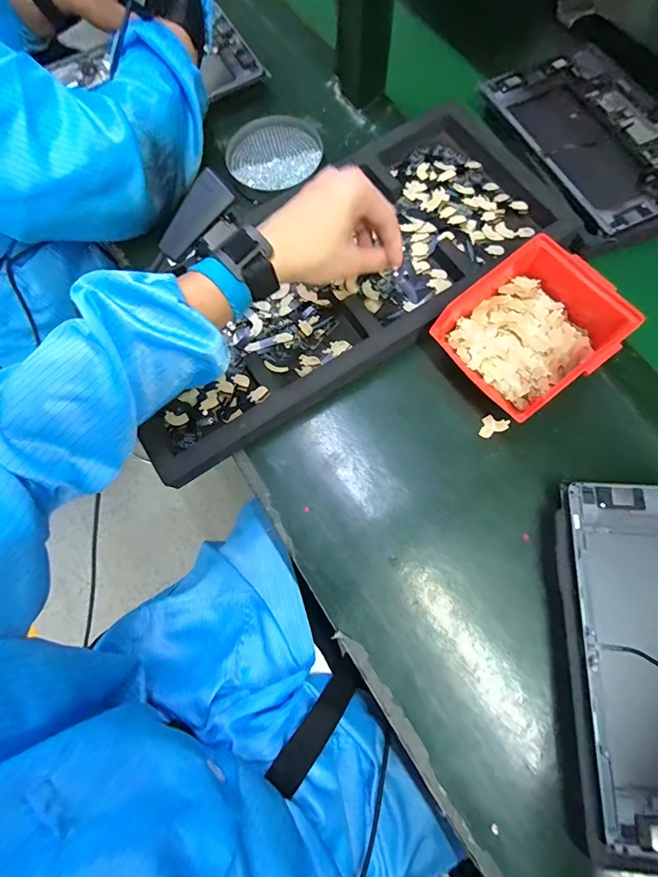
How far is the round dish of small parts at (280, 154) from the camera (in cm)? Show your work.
Opposite edges: (224, 153), (323, 153)
True size ≈ 12.0 cm
Apparent size = 323 - 224 = 99 px
Focal length ≈ 400 px
Depth = focal length * true size / apparent size = 400 * 12.0 / 99 = 48.5 cm
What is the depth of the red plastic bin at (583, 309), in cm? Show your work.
Opposite edges: (471, 383), (597, 271)
True size ≈ 15.8 cm
Apparent size = sqrt((597 - 471)^2 + (383 - 271)^2) = 169 px
Depth = focal length * true size / apparent size = 400 * 15.8 / 169 = 37.4 cm
